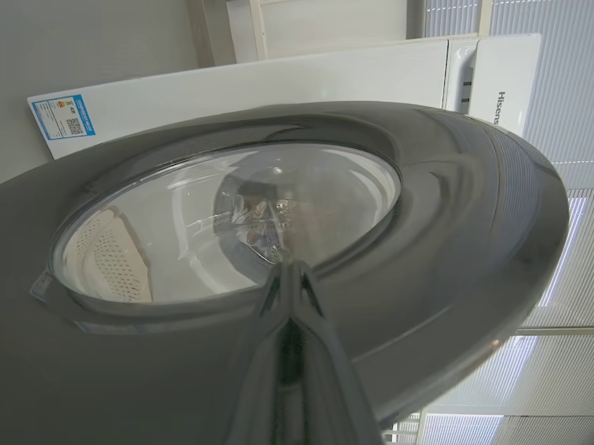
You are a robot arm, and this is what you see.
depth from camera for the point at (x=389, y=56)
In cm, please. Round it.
It's 38 cm away.

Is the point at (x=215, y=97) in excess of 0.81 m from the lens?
No.

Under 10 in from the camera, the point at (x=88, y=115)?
No.

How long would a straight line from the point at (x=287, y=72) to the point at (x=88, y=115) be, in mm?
It's about 360 mm.

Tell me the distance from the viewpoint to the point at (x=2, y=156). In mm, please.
480 mm, roughly.

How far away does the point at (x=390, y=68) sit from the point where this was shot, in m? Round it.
Roughly 0.39 m from the viewpoint.

